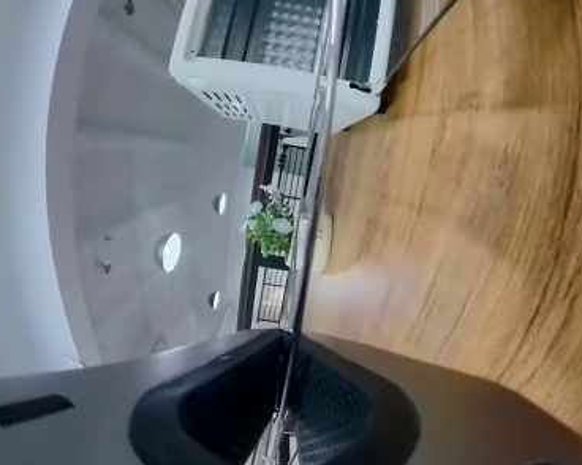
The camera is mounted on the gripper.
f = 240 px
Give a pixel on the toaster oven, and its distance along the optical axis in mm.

(290,0), 388 millimeters

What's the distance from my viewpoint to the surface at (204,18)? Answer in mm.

213 millimeters.

